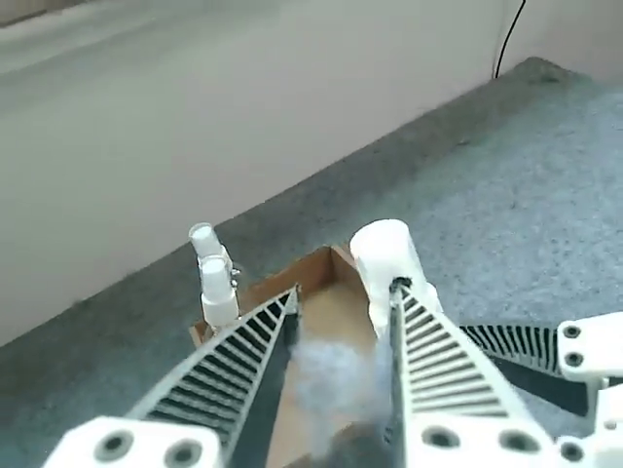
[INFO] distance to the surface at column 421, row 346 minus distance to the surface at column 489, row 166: -16 in
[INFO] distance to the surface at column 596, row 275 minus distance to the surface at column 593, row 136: -5 in
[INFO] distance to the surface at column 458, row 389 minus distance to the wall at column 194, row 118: -15 in
